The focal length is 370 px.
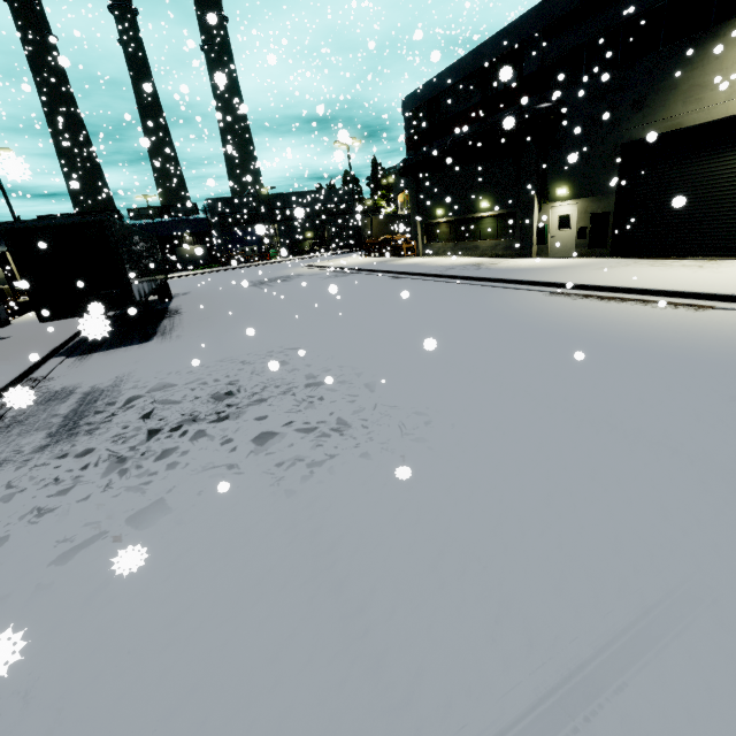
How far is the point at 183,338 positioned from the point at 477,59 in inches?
840

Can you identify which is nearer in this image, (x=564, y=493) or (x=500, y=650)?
(x=500, y=650)

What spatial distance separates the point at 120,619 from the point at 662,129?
20216 mm

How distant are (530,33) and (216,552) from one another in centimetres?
2374

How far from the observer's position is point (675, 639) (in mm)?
2268

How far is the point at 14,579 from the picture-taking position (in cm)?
337

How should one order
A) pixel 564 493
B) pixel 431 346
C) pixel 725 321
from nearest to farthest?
1. pixel 564 493
2. pixel 431 346
3. pixel 725 321

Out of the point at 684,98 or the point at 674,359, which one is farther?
the point at 684,98

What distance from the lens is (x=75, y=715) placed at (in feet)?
7.47

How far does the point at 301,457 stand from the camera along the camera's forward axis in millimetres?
4676

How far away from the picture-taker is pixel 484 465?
408 cm

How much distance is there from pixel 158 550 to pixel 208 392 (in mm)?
4123

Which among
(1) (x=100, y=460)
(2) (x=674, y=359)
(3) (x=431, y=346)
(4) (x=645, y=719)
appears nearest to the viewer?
(4) (x=645, y=719)

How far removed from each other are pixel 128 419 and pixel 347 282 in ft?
53.0

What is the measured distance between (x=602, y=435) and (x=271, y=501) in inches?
152

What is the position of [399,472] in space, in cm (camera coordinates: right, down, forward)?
(34, 112, 395)

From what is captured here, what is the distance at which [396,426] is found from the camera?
511 centimetres

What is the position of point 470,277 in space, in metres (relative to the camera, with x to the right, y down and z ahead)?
(4.44, -3.89, 15.88)

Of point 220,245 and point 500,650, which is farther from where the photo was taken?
point 220,245

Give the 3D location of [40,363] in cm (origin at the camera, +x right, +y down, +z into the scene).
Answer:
(-951, -12, 1070)

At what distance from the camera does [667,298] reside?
941 centimetres

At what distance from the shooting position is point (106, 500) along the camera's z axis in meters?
4.32

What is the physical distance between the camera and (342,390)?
6.52 metres
